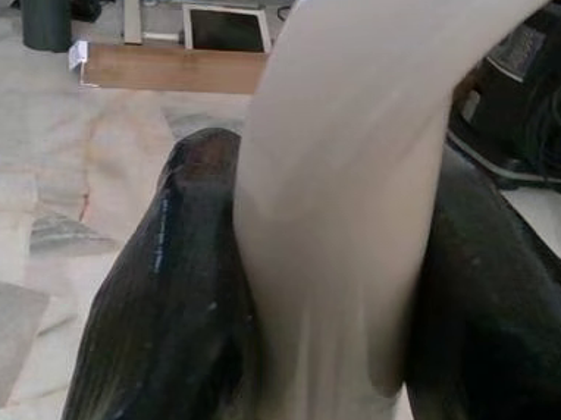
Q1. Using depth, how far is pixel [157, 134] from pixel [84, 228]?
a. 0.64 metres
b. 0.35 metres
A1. b

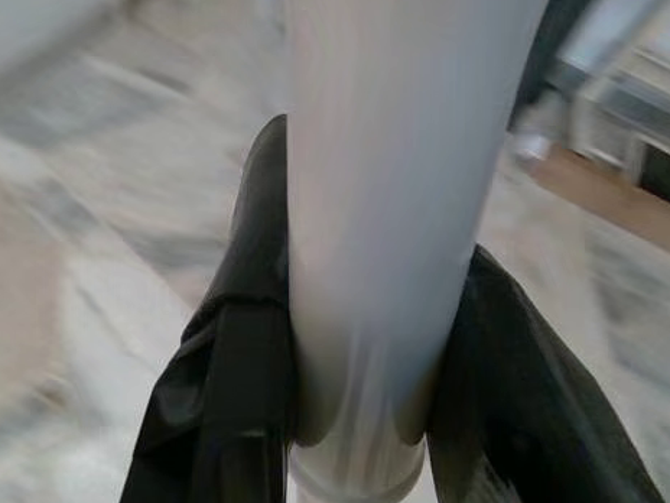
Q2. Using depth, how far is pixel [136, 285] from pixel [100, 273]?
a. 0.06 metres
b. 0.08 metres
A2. a

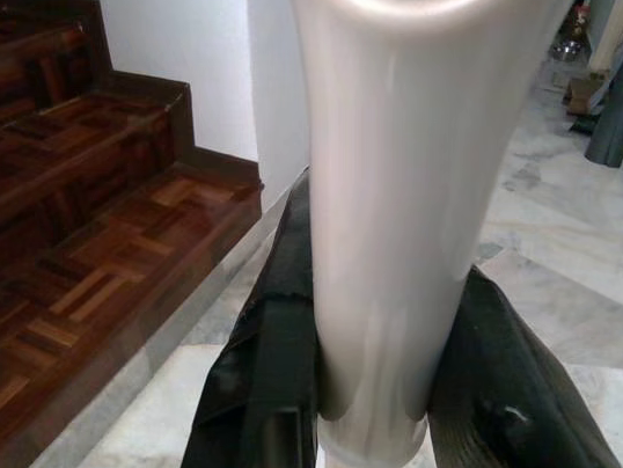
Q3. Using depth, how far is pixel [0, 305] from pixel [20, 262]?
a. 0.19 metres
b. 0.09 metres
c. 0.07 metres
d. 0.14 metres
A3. b

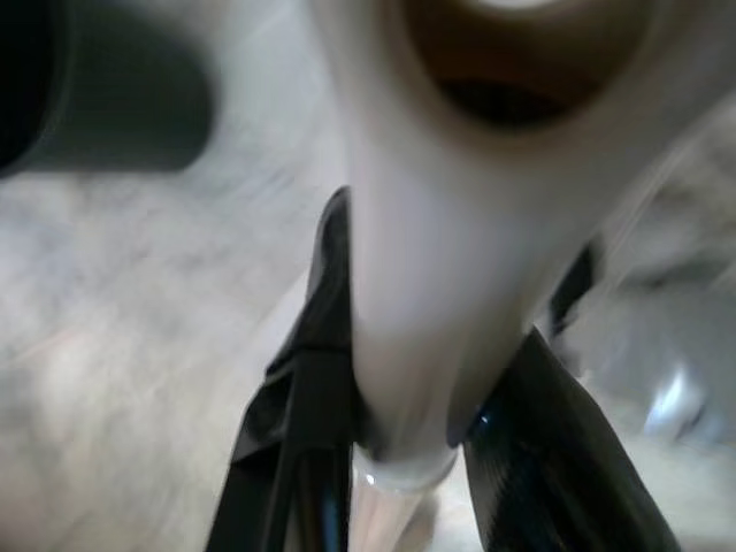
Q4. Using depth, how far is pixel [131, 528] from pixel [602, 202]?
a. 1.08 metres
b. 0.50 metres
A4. a

